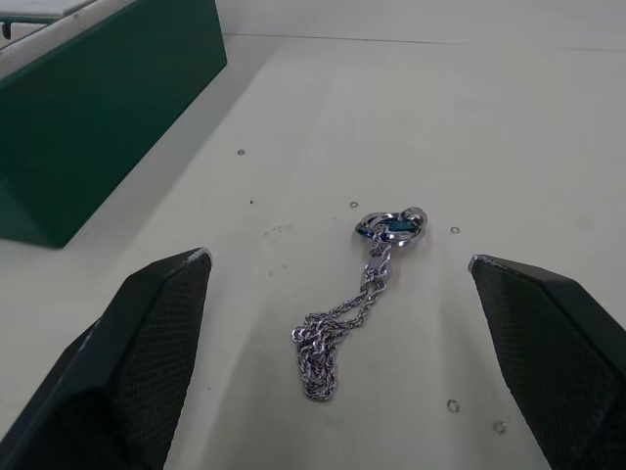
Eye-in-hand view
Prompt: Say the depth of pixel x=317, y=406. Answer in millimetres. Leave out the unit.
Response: 102

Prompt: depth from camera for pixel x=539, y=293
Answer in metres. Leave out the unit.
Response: 0.073

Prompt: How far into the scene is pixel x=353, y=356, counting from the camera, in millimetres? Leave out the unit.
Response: 111

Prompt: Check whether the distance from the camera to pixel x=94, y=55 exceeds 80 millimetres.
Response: Yes.

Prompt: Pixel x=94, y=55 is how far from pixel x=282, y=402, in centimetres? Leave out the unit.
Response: 14.7

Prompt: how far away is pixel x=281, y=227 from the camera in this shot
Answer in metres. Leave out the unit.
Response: 0.148

